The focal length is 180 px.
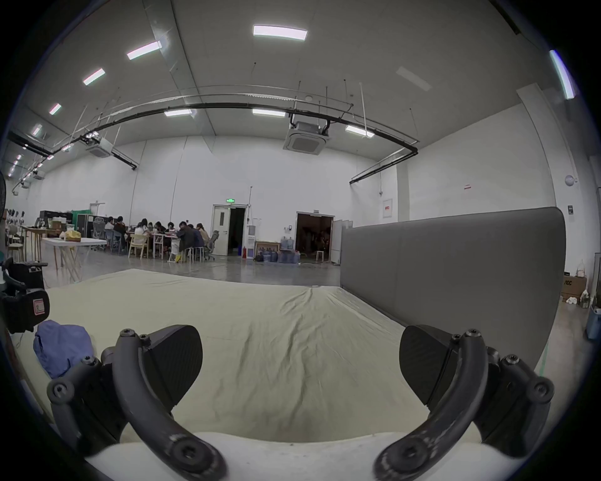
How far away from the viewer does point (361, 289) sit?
113.4 cm

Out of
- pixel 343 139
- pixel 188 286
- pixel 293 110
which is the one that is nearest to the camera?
pixel 188 286

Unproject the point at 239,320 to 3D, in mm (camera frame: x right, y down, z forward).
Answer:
(-274, 361, 720)

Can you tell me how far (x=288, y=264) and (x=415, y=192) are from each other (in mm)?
6409

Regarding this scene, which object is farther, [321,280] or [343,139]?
[343,139]

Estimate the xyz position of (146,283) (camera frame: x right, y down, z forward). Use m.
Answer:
(-1.070, 0.298, 0.909)

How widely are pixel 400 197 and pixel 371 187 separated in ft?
5.41

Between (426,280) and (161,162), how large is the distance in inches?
371.09

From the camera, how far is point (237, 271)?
4.43m

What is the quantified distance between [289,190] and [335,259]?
11.367ft

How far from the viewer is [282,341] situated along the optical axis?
1.950 ft

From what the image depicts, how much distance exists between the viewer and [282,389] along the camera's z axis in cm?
34.9

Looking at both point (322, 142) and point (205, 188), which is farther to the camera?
point (205, 188)

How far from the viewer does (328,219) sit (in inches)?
324.91

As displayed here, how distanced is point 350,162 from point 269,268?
631.1 cm

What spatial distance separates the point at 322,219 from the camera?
26.793 feet

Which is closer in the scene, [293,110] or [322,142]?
[293,110]

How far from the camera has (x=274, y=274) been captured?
4555mm

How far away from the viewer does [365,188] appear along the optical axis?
8114 millimetres

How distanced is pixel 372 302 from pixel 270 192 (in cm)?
682.8

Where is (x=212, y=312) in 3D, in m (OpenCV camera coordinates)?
(-0.427, 0.350, 0.749)

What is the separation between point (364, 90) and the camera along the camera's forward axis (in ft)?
12.19

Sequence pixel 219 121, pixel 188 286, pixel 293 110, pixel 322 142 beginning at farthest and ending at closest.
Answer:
pixel 219 121
pixel 322 142
pixel 293 110
pixel 188 286
